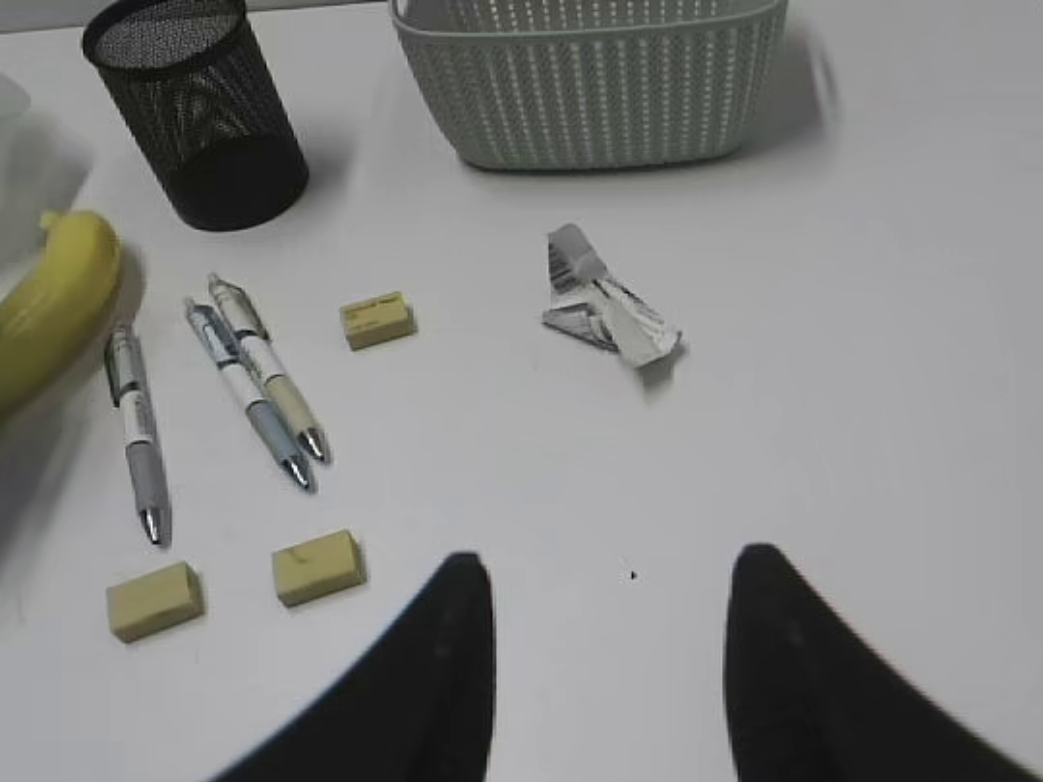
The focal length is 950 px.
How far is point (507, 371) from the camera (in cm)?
43.7
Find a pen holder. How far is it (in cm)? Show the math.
Location: (196, 107)
Opposite edges: (131, 135), (273, 80)
Apparent size = √((273 − 131)² + (135 − 80)²) = 152 px
Actual size ≈ 7.4 cm
Distance = focal length × actual size ÷ apparent size = 950 × 7.4 ÷ 152 = 46.2 cm
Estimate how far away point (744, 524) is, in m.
0.379
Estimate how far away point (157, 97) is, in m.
0.453
